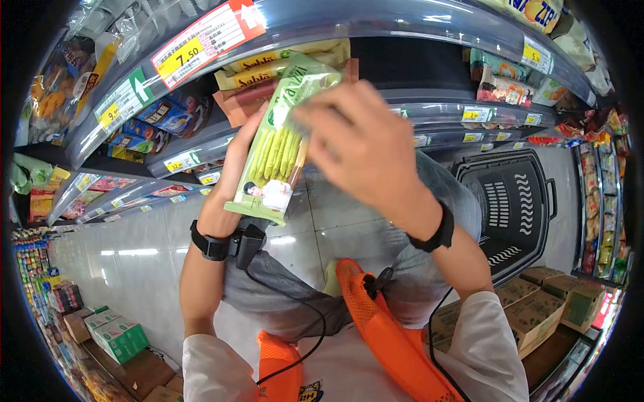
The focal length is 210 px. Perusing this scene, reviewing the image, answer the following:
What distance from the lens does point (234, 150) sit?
19.5cm

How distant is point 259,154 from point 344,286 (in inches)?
14.77

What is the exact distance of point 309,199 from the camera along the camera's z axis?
79.3 centimetres

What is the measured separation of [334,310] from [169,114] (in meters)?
0.521

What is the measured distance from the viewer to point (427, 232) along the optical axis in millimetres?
213

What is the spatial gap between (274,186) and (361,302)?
297 mm

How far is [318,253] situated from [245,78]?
68.1cm

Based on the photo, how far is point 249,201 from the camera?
21.4 cm

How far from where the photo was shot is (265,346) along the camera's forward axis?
0.327 metres

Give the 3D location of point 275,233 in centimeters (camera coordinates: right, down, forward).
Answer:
(-19.2, 13.1, 78.9)

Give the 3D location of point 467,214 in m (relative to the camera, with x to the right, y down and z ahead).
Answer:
(0.227, 0.023, 0.272)

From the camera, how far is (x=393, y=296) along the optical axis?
401mm

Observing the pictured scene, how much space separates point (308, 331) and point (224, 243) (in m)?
0.293

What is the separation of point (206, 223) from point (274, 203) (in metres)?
0.096

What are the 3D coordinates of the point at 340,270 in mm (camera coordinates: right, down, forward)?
(41, 188, 533)

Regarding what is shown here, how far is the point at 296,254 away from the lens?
796 mm

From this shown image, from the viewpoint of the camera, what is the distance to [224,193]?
212mm

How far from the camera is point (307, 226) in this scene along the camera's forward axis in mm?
799
